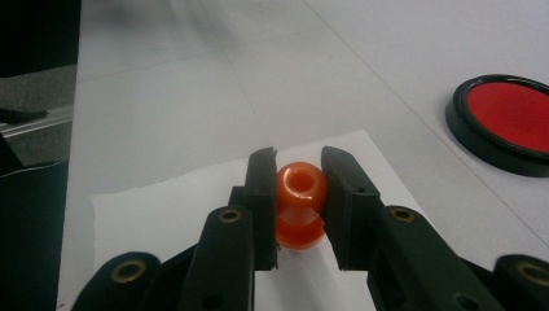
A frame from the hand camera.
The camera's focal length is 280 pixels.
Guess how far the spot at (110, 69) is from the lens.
20.5 cm
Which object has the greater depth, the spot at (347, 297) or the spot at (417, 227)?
the spot at (347, 297)
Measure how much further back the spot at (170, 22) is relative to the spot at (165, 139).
8.0 cm
